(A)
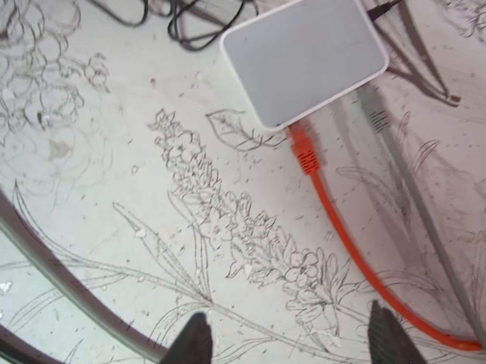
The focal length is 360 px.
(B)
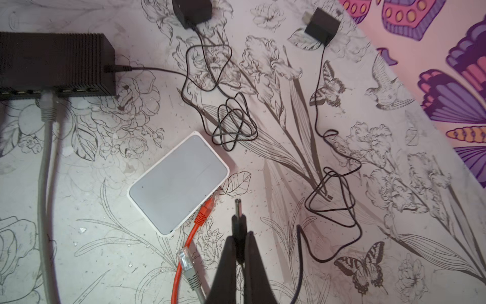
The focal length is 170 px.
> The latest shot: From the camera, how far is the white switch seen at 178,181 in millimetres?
200mm
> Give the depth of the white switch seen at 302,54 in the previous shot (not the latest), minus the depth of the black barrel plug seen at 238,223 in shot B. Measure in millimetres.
146mm
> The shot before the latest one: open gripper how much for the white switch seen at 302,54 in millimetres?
70mm
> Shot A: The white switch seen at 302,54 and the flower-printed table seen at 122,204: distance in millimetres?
145mm
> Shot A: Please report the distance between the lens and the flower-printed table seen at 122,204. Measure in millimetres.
220mm
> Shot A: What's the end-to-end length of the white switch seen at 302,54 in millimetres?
104mm
